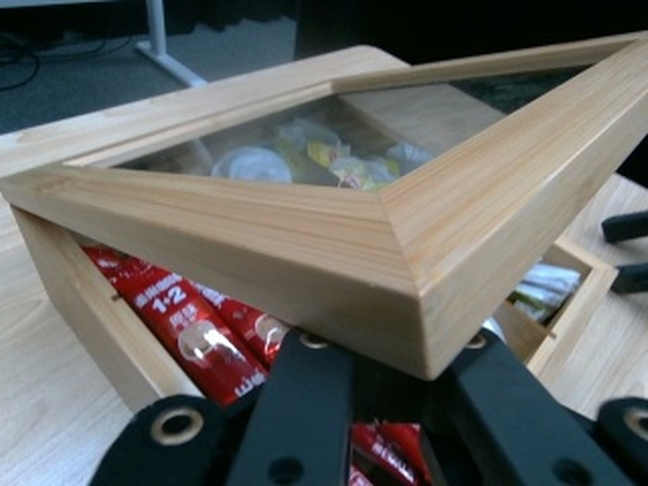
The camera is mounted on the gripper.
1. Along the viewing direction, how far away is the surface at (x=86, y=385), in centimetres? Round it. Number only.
22
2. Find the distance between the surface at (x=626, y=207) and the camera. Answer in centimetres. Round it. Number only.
44
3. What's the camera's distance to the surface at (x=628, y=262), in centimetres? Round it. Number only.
38
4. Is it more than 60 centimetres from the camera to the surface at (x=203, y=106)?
No
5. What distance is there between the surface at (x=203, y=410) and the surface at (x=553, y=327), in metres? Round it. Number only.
0.20
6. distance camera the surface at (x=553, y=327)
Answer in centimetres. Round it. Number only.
21
